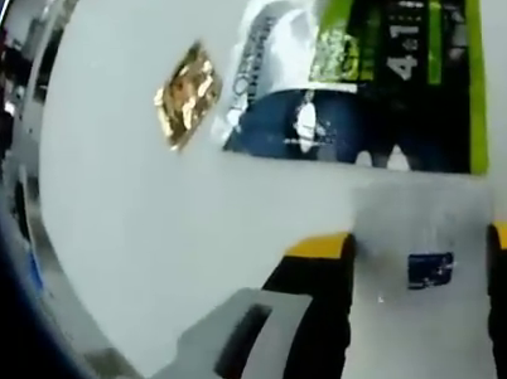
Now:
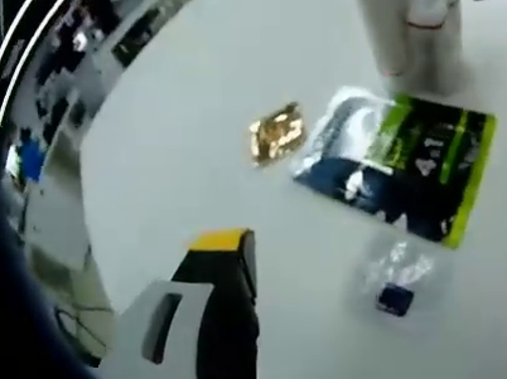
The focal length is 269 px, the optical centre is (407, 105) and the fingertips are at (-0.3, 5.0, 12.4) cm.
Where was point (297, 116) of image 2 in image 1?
[203, 60]
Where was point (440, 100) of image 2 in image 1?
out of view
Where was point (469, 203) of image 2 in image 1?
[481, 106]
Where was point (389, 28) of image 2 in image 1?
out of view
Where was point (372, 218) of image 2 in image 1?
[353, 167]
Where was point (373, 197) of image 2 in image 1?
[342, 135]
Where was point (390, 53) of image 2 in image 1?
out of view
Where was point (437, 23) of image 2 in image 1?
out of view
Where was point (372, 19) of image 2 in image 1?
out of view
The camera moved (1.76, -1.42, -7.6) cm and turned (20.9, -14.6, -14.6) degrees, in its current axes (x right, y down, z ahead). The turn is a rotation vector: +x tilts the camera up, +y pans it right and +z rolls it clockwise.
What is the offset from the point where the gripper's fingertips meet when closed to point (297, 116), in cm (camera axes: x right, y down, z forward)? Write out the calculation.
In image 1: (203, 60)
Lens distortion: too large to triangulate
Depth: about 26.8 cm
Right of the camera: about -11.7 cm
Down from the camera: about 1.3 cm
Offset = (right, down, depth) - fingertips = (-11.7, 1.3, 26.8) - (-0.3, 5.0, 12.4) = (-11.4, -3.7, 14.4) cm
Would closing now pinch that exact spot? no
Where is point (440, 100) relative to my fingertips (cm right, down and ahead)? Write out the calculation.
In image 1: out of view, so can't triangulate
Depth: about 25.7 cm
Right of the camera = (x - centre x) * depth / focal length = (440 - 407) * 25.7 / 269 = 3.2 cm
Down from the camera = (y - centre y) * depth / focal length = (100 - 105) * 25.7 / 269 = -0.5 cm
Offset = (right, down, depth) - fingertips = (3.2, -0.5, 25.7) - (-0.3, 5.0, 12.4) = (3.5, -5.5, 13.3) cm
Would closing now pinch that exact spot? no
